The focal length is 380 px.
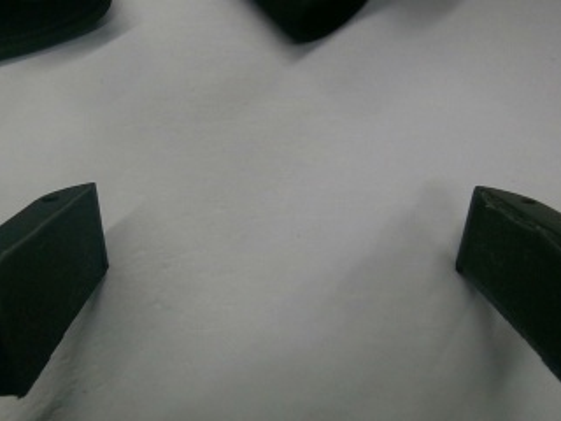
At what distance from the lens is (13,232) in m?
0.061

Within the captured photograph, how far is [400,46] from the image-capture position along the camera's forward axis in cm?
13.0

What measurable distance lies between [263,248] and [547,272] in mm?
59

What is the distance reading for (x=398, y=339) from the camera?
9.3cm

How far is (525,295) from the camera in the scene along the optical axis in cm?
7.3

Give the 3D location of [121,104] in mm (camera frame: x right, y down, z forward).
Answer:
(-49, -33, 114)

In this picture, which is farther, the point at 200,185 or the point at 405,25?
the point at 405,25

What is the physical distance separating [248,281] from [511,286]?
56mm

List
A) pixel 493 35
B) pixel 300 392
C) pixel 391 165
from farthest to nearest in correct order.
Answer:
1. pixel 493 35
2. pixel 391 165
3. pixel 300 392

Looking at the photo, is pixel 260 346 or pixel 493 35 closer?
pixel 260 346

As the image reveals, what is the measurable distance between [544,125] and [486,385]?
0.263 feet

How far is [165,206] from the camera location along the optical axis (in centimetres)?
10.2

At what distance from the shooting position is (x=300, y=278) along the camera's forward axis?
0.097 metres

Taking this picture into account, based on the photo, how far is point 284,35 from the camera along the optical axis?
13.0cm

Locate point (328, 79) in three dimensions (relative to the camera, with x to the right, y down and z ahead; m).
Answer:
(0.015, -0.042, 0.123)

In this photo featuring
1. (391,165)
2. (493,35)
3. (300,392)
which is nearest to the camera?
(300,392)

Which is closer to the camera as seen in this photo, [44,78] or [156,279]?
[156,279]

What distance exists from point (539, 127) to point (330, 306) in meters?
0.086

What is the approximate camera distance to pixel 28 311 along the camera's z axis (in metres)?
0.060

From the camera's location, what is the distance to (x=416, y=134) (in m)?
0.117

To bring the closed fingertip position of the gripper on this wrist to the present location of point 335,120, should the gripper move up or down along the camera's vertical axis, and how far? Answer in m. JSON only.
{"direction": "up", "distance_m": 0.034}

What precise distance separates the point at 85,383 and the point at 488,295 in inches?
3.57

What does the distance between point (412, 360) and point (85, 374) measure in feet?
0.250

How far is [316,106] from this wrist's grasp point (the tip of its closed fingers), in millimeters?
40

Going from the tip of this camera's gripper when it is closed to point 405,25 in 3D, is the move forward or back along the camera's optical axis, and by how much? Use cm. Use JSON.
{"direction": "forward", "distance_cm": 2.1}

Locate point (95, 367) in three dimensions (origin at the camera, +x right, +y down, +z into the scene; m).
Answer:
(-0.043, 0.036, 0.084)

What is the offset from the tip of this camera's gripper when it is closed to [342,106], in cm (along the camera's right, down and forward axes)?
(1.6, -3.9, 0.6)
